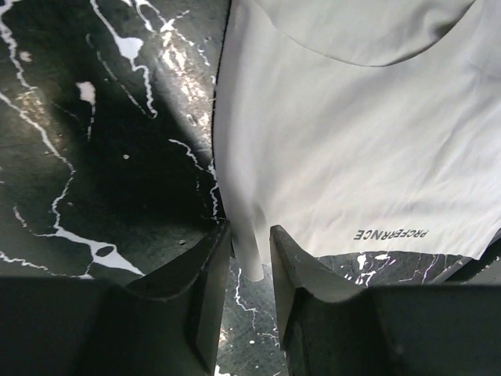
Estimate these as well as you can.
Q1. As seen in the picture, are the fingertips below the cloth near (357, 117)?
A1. yes

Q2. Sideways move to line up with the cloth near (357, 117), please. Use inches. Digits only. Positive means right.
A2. 2.2

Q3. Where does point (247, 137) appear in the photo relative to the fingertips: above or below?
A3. above

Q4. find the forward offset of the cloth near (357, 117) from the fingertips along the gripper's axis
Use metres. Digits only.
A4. 0.048

